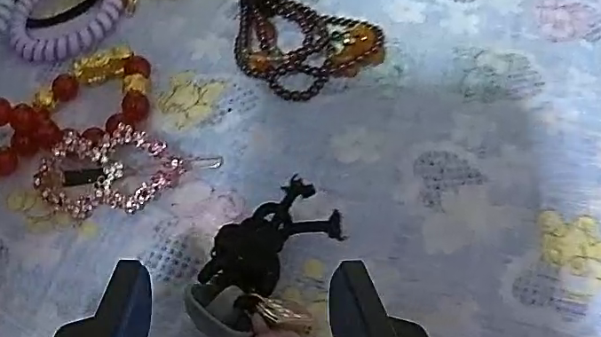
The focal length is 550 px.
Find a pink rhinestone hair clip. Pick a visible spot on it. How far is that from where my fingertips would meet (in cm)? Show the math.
Where the fingertips would meet: pixel (240, 290), depth ≈ 12.9 cm
Pink rhinestone hair clip: pixel (104, 163), depth ≈ 17.0 cm
Ahead = object depth - fingertip depth = 17.0 - 12.9 = 4.1 cm
Right of the fingertips ≈ -4.3 cm
Down from the fingertips ≈ -2.9 cm
Total distance = √(ahead² + right² + down²) = √(4.1² + (-4.3)² + (-2.9)²) = 6.6 cm
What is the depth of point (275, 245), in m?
0.143
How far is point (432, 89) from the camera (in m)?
0.177
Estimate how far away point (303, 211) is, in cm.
15.8
